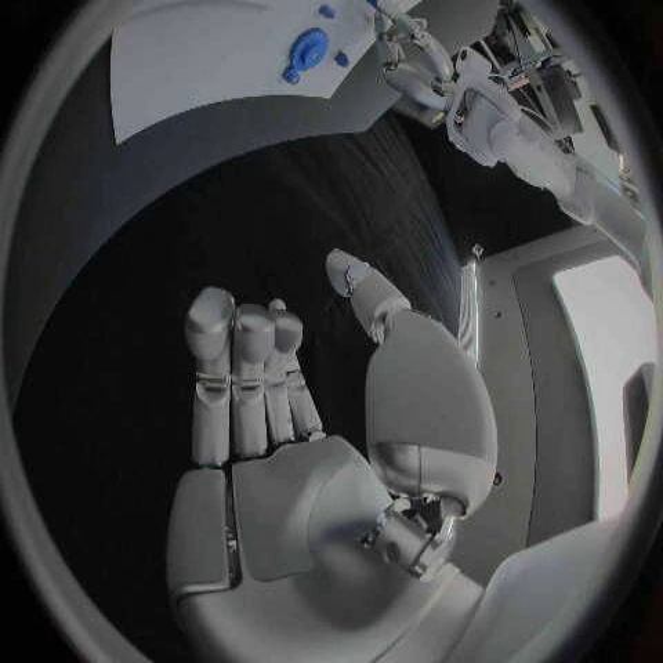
(1) Compute the depth of the point at 194,162 in camera coordinates. I need it in cm. No need to be exact. Leave out the unit.
Solution: 20
(2) Compute the depth of the point at 281,199 in camera coordinates. I need it in cm. No need to be exact. Leave out the unit.
Solution: 65
(3) Compute the depth of the point at 352,163 in camera coordinates. I need it in cm. No need to be exact. Leave out the unit.
Solution: 99
(4) Compute the depth of the point at 395,229 in camera coordinates. I need it in cm. No need to be exact. Leave out the unit.
Solution: 122
